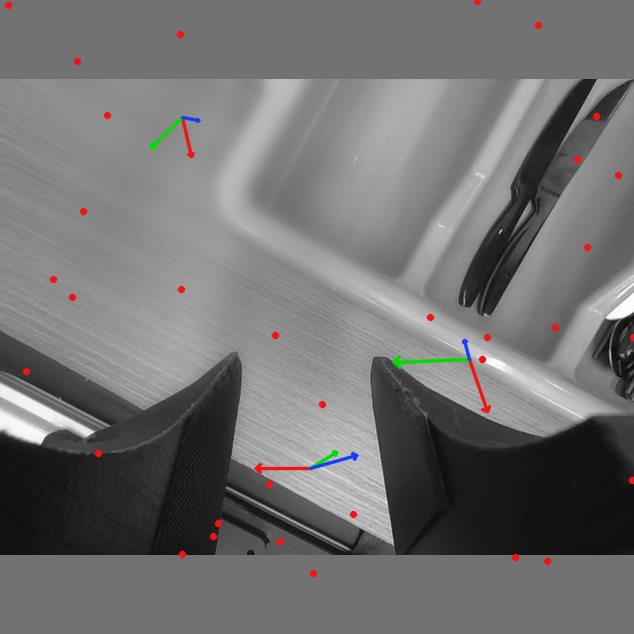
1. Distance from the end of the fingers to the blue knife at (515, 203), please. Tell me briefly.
The gap from the gripper tips to the blue knife at (515, 203) is around 9.9 inches.
